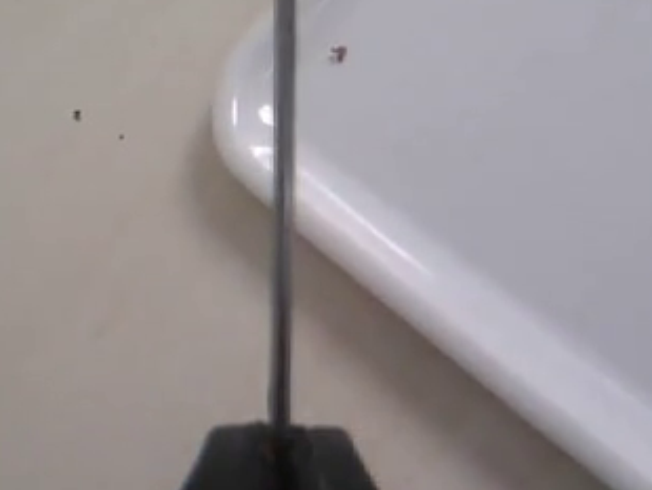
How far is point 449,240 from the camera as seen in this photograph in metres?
0.24

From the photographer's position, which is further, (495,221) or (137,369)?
(137,369)

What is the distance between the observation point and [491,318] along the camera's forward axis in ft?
0.75

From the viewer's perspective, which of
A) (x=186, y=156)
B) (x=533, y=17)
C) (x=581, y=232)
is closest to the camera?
(x=581, y=232)

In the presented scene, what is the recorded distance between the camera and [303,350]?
0.25 meters

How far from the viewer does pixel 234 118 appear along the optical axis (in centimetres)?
27.2

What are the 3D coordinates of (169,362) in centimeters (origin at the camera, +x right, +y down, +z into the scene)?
(-4.0, 3.0, 26.2)

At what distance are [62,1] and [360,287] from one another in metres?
0.15

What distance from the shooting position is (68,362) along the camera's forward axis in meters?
0.27

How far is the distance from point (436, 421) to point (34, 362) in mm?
114

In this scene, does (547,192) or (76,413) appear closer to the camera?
(547,192)

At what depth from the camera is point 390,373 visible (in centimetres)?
23.9

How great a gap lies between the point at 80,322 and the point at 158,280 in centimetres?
2.5

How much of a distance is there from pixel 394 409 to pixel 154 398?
64 millimetres

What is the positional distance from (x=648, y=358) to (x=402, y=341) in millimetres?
53

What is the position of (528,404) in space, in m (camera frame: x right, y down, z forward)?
(0.042, 0.033, 0.218)

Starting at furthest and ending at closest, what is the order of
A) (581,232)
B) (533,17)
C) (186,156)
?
(186,156)
(533,17)
(581,232)

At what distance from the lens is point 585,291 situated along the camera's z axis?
0.747ft

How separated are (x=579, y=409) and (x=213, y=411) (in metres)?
0.09

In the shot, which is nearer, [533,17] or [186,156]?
[533,17]

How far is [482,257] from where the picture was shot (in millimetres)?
239

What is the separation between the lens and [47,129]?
1.012 ft

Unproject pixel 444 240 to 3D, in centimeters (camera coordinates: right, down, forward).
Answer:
(2.8, -0.1, 24.5)
